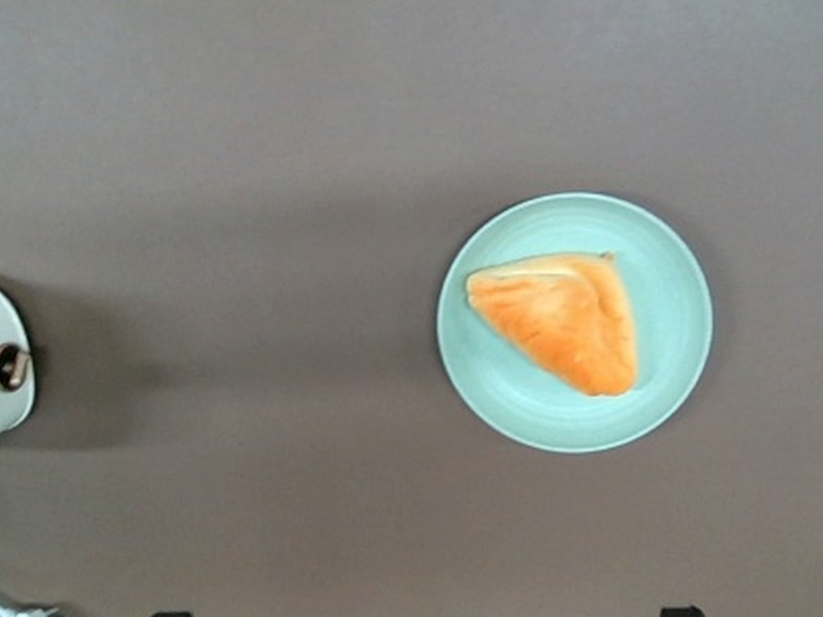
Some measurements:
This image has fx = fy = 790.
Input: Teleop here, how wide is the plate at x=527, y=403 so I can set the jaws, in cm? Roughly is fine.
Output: About 20 cm, judging by the image.
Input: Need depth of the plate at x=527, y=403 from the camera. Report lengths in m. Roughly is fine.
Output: I'd estimate 0.61 m.
